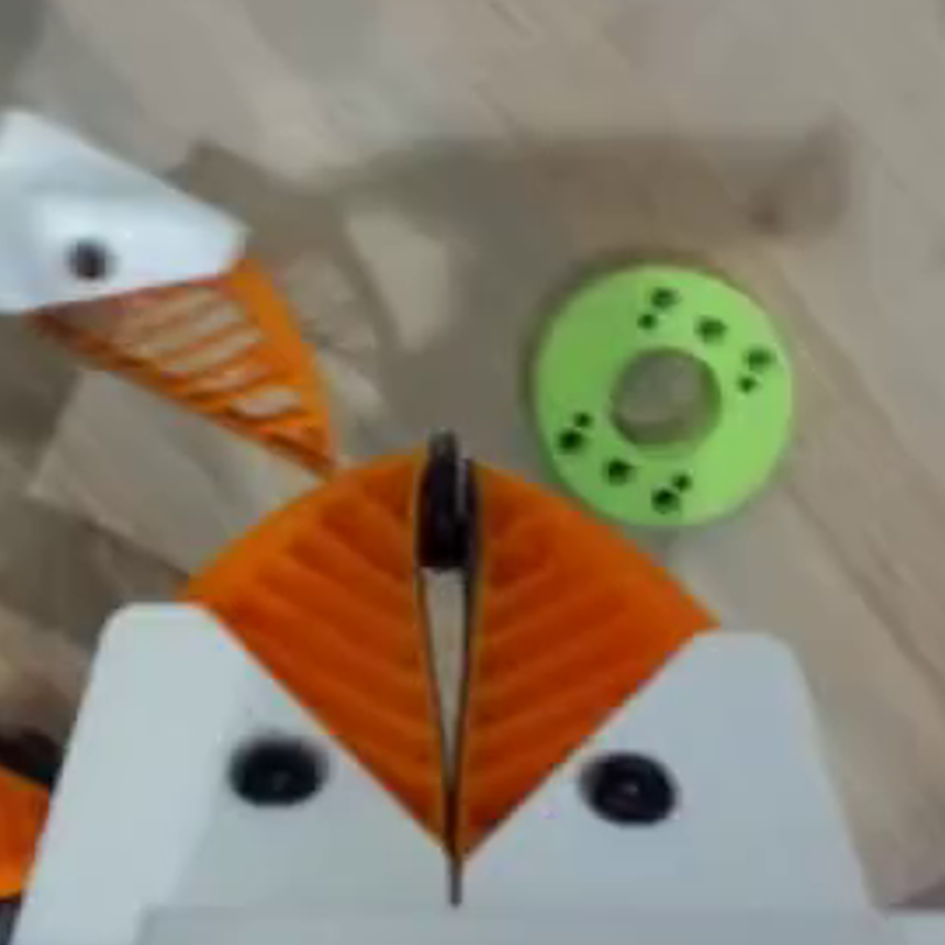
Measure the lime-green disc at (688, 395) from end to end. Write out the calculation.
Actual size ~ 8.9 cm
Endpoints: (533, 395), (792, 395)
Size in pixels = 792 - 533 = 259 px
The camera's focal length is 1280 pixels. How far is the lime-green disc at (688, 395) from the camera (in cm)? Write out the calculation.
Depth = focal length * actual size / size in pixels = 1280 * 8.9 / 259 = 44.0 cm
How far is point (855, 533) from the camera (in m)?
0.470
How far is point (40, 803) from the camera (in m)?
0.300
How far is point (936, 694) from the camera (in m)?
0.486
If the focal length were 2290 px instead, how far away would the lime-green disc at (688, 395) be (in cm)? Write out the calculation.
Depth = focal length * actual size / size in pixels = 2290 * 8.9 / 259 = 78.7 cm
